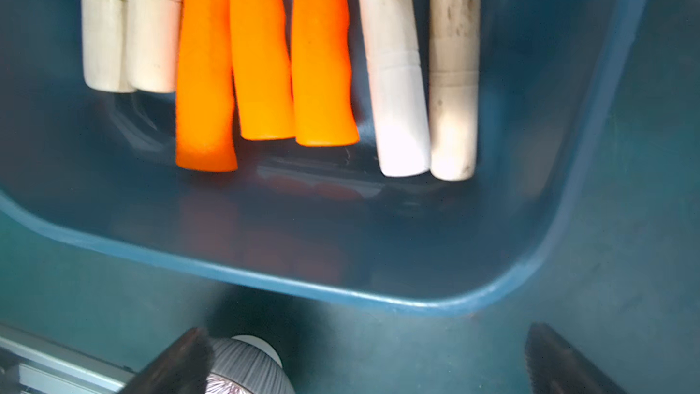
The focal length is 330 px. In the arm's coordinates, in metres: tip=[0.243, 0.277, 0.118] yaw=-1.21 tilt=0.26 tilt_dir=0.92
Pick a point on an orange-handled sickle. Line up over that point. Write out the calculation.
Orange-handled sickle: pixel (326, 127)
Going straight down, the gripper lands at: (372, 277)
Error right in the picture ~ -0.029 m
Error up in the picture ~ 0.050 m
Picture right, in the arm's axes = (cos(yaw), sin(yaw)) = (cos(-1.21), sin(-1.21)) = (0.353, -0.936)
Picture up, in the arm's axes = (-sin(yaw), cos(yaw)) = (0.936, 0.353)
Move = error right * picture right + error up * picture up = -0.029 * (0.353, -0.936) + 0.050 * (0.936, 0.353) = (0.037, 0.045) m
Goal = tip + move = (0.243, 0.277) + (0.037, 0.045) = (0.280, 0.322) m
Length of the move = sqrt(0.037**2 + 0.045**2) = 0.058 m
Already lined up (within 0.02 m)? 0.058 >= 0.02, so no
